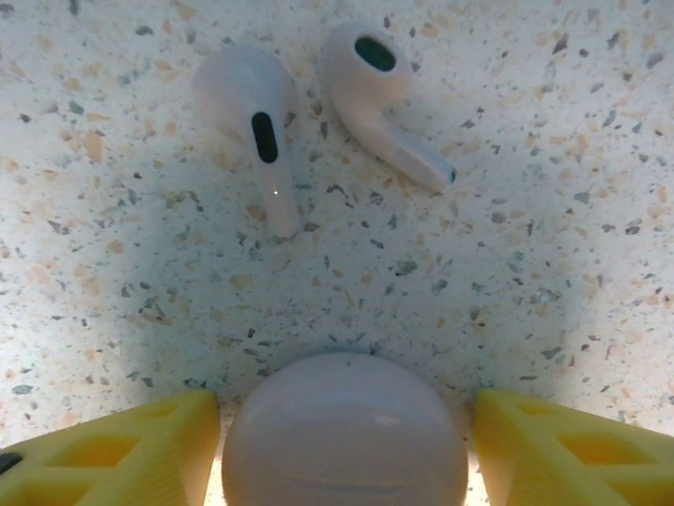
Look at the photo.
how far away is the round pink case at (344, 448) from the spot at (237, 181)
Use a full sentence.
The real-world distance between the spot at (237, 181) and the round pink case at (344, 448) is approximately 5.4 centimeters.
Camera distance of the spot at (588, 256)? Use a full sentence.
The range from the camera to the spot at (588, 256) is 8.2 centimeters.
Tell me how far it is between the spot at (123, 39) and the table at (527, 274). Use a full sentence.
The straight-line distance between the spot at (123, 39) and the table at (527, 274) is 8.8 centimeters.
